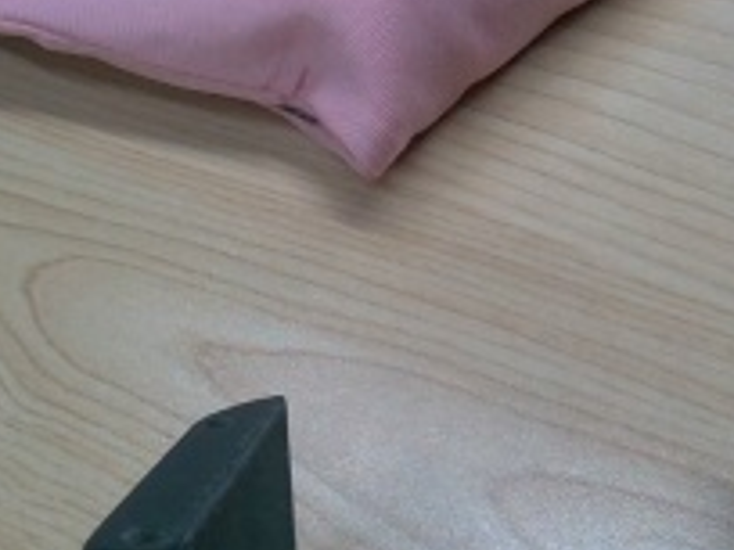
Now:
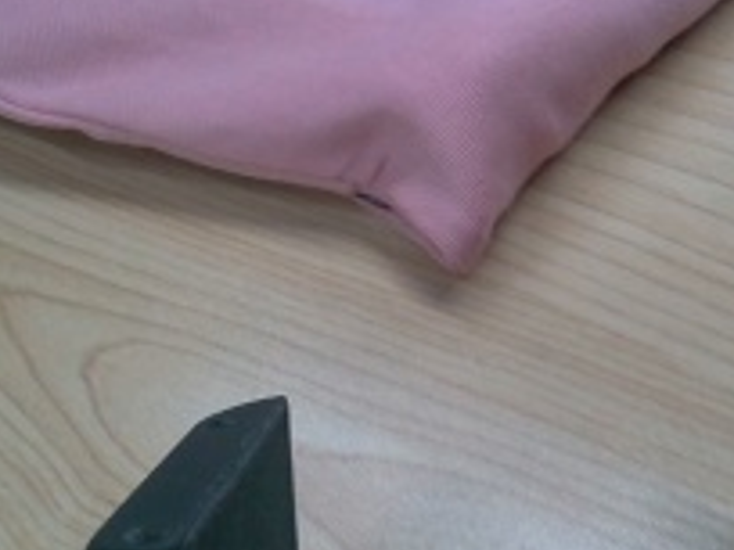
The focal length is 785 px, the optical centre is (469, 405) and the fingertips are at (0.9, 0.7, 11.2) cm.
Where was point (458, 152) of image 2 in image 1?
[371, 55]
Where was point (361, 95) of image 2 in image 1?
out of view
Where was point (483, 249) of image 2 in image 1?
[399, 155]
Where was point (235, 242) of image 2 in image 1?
[174, 166]
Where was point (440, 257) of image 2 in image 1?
[354, 162]
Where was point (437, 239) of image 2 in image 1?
[351, 144]
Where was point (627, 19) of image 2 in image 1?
out of view
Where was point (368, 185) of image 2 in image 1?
[293, 96]
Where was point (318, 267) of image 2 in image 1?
[251, 185]
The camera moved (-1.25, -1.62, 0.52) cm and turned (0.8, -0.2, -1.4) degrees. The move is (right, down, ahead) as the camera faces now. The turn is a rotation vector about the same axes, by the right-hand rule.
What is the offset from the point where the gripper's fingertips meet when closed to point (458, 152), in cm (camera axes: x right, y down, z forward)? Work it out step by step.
Match in image 1: (371, 55)
Lens distortion: small
With the camera's turn undone = (371, 55) rotated by (-0.8, 0.2, 1.4) degrees = (383, 66)
Parallax in y = 66 - 152 = -86 px
Pixels from centre = 66 - 405 = -339 px
Depth = (focal length · move down - pixels from centre · move ahead) / parallax = (785 · (-1.62) - (-339) · 0.52) / (-86) = (-1271.7 - (-176.28)) / (-86) = -1095.42 / (-86) = 12.7 cm
Right of the camera = (x - centre x) · depth / focal length = (458 - 469) · 12.7 / 785 = -0.2 cm
Down from the camera = (y - centre y) · depth / focal length = (152 - 405) · 12.7 / 785 = -4.1 cm
From the fingertips = (right, down, depth) - fingertips = (-0.2, -4.1, 12.7) - (0.9, 0.7, 11.2) = (-1.1, -4.8, 1.5) cm
Would closing now pinch that exact spot? no
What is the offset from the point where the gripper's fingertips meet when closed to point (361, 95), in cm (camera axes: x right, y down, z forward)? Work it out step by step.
Match in image 1: out of view, so can't triangulate
Depth by eye ≈ 13.3 cm
Right of the camera = (x - centre x) · depth / focal length = (361 - 469) · 13.3 / 785 = -1.8 cm
Down from the camera = (y - centre y) · depth / focal length = (95 - 405) · 13.3 / 785 = -5.3 cm
From the fingertips = (right, down, depth) - fingertips = (-1.8, -5.3, 13.3) - (0.9, 0.7, 11.2) = (-2.7, -6.0, 2.1) cm
Would closing now pinch that exact spot? no
